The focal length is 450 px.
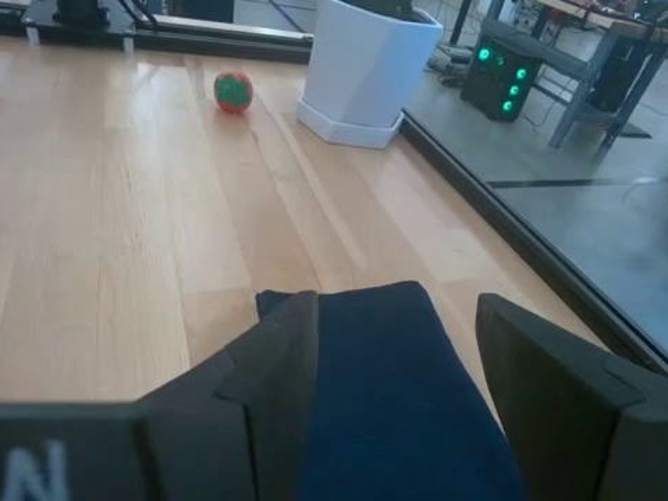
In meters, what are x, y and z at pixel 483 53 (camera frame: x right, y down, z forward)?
(1.091, -1.434, 3.248)

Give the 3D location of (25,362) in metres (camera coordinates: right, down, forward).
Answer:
(-0.157, 0.057, 0.235)

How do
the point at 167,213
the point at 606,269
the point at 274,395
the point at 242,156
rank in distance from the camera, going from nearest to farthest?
the point at 274,395
the point at 167,213
the point at 242,156
the point at 606,269

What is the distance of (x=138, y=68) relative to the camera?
0.580 metres

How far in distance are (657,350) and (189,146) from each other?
42.9 centimetres

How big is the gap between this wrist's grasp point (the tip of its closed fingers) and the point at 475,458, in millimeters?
156

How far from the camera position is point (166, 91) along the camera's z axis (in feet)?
1.778

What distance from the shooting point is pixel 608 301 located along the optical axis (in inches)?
13.53

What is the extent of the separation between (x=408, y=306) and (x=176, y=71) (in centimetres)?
47.7

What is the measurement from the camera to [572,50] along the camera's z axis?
10.103 feet

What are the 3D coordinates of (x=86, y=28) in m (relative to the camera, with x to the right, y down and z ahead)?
(-0.314, -0.283, 0.583)

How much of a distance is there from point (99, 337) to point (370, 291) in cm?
16.3

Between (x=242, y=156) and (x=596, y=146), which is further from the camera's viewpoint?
(x=596, y=146)

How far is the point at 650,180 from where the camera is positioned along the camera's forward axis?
112.32 inches

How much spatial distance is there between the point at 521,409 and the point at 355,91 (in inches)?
17.47

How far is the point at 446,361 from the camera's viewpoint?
0.270 meters

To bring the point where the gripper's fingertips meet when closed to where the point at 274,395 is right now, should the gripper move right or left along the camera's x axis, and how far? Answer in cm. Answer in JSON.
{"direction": "left", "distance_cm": 2.4}

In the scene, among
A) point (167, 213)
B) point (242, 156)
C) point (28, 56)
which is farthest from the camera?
point (28, 56)

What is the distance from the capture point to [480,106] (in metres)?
3.322

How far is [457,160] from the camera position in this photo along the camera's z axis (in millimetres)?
499

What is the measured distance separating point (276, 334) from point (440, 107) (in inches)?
131.07

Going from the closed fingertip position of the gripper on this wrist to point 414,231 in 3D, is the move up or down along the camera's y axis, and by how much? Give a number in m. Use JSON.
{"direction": "up", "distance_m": 0.035}

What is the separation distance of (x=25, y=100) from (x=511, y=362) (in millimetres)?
529

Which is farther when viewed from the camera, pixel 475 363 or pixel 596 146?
pixel 596 146

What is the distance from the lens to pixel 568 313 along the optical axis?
35.4 cm

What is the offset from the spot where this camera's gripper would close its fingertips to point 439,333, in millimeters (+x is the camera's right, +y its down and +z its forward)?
(52, 34, 176)

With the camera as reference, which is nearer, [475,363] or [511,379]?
[511,379]
